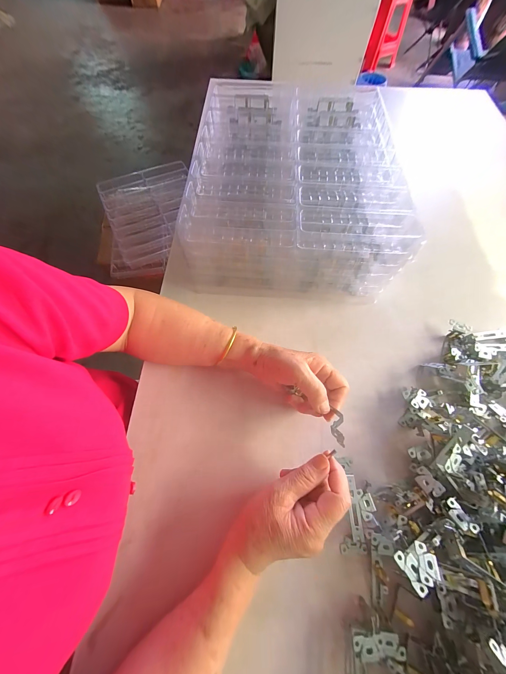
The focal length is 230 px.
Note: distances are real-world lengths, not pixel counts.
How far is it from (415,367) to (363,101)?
0.54 meters

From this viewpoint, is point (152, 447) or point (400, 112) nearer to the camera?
point (152, 447)

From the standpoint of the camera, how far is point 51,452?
0.19 meters

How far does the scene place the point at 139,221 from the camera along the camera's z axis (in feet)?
2.71

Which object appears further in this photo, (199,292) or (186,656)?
(199,292)

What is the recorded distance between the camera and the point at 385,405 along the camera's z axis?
0.36m

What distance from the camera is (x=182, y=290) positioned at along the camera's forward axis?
444 millimetres

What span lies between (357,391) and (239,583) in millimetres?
275

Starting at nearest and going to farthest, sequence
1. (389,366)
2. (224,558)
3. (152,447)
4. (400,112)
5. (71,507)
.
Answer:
1. (71,507)
2. (224,558)
3. (152,447)
4. (389,366)
5. (400,112)

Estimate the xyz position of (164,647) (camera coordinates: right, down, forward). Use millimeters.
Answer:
(-82, 287, 216)

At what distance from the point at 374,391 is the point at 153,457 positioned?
0.34m

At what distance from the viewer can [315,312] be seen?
423 millimetres

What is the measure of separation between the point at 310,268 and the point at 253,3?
2360mm

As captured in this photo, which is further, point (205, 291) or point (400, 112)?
point (400, 112)

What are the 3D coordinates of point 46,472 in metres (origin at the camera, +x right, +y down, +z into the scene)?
(-0.161, 0.106, 0.181)

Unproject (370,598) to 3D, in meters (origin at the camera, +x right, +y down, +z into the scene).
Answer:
(0.135, 0.303, 0.270)

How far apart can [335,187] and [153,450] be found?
1.655 ft

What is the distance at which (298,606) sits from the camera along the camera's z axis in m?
0.27

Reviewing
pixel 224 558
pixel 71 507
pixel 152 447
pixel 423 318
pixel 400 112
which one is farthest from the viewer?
pixel 400 112

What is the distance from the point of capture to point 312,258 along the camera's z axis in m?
0.35

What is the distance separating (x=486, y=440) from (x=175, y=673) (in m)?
0.40

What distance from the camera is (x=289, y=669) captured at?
0.807 ft

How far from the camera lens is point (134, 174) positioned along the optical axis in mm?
906
